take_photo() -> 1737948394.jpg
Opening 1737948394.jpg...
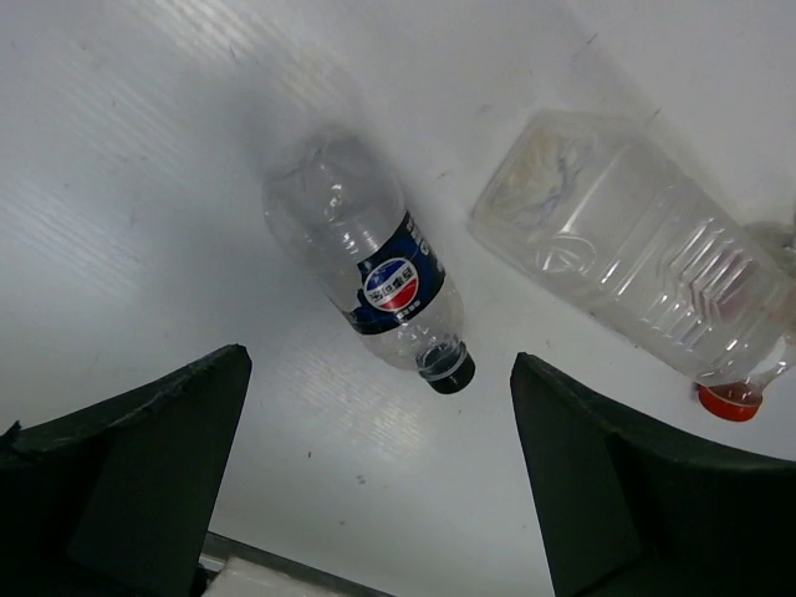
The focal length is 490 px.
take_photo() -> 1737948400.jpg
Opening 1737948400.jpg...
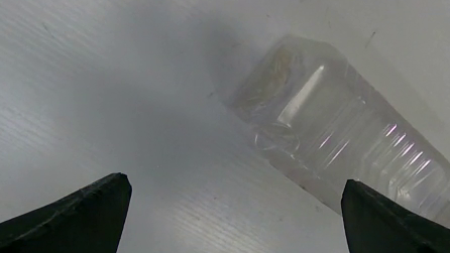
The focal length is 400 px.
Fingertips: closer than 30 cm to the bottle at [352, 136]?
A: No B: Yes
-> B
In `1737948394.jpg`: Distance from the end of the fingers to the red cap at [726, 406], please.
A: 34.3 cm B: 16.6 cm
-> A
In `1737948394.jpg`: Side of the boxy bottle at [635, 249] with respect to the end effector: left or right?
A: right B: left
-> A
